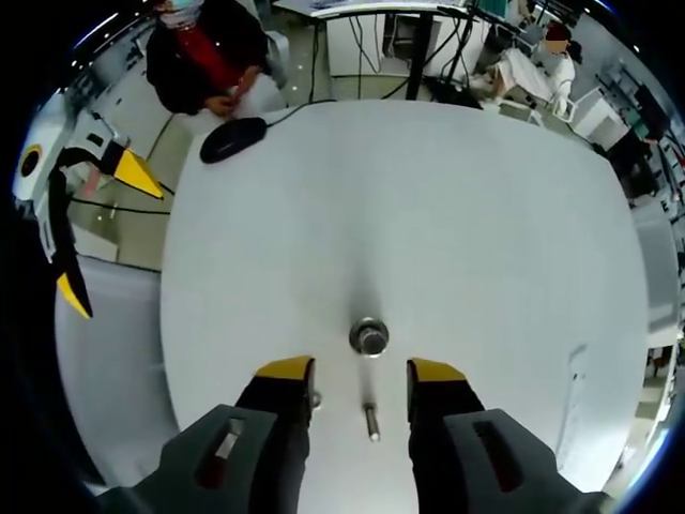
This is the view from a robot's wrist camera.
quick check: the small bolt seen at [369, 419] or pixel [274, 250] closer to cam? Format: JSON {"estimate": "small bolt seen at [369, 419]"}
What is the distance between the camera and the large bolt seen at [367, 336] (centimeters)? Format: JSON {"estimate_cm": 14.9}
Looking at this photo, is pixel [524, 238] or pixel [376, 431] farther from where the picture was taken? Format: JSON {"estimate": "pixel [524, 238]"}
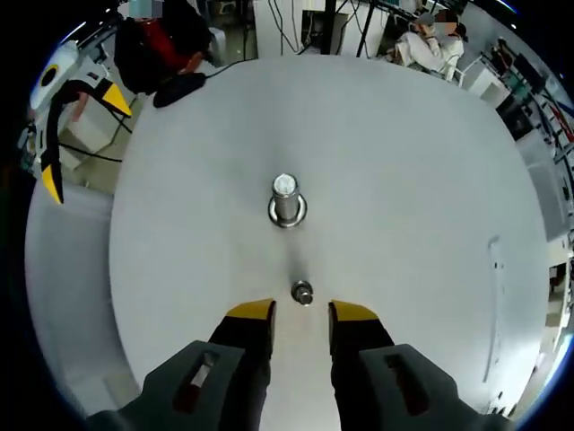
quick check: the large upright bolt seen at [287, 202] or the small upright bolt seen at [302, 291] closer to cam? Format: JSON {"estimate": "large upright bolt"}
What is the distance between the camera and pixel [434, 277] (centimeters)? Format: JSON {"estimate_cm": 17.4}
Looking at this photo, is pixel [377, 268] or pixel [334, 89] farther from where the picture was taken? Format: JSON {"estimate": "pixel [334, 89]"}
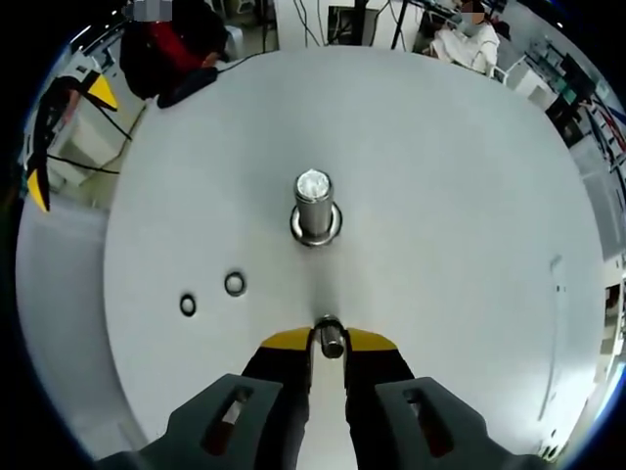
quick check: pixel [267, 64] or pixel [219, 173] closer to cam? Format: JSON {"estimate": "pixel [219, 173]"}
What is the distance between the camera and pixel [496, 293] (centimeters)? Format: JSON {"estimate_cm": 14.2}
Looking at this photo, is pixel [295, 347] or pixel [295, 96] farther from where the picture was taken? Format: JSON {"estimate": "pixel [295, 96]"}
